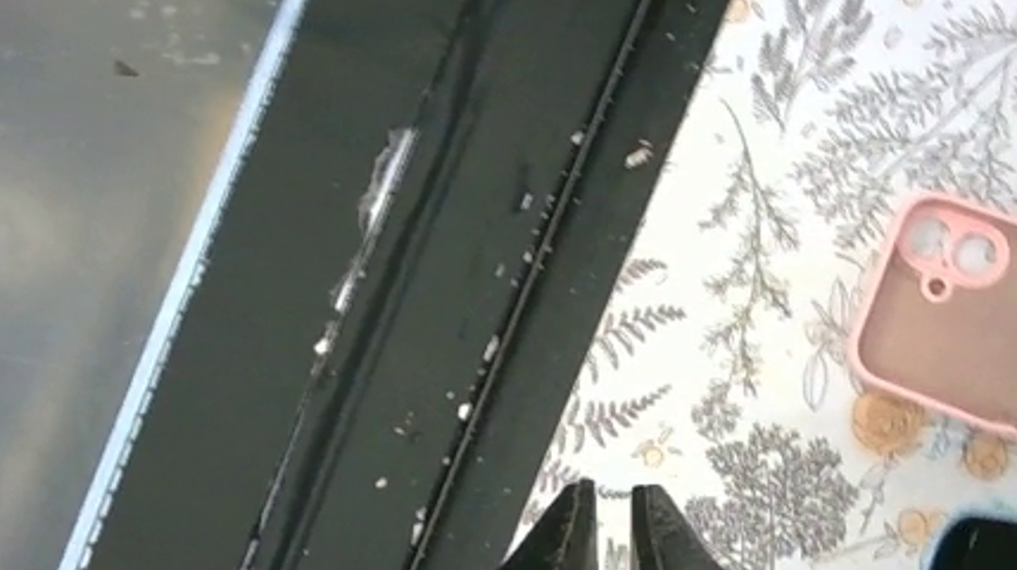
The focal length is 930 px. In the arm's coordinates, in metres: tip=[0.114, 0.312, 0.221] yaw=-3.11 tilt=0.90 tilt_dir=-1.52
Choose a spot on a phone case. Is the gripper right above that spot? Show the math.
Phone case: pixel (996, 321)
Going straight down, the gripper lands at: (628, 458)
Gap right in the picture ≈ 0.139 m
Gap up in the picture ≈ 0.050 m
Picture right, in the arm's axes = (cos(yaw), sin(yaw)) = (cos(-3.11), sin(-3.11)) = (-1.000, -0.032)
Picture up, in the arm's axes = (-sin(yaw), cos(yaw)) = (0.032, -1.000)
Move = gap right × picture right + gap up × picture up = 0.139 × (-1.000, -0.032) + 0.050 × (0.032, -1.000) = (-0.137, -0.054) m
New position = tip + move = (0.114, 0.312) + (-0.137, -0.054) = (-0.023, 0.258) m
Length of the move = √((-0.137)² + (-0.054)²) = 0.147 m
Lined up (within 0.02 m)? 0.147 ≥ 0.02, so no
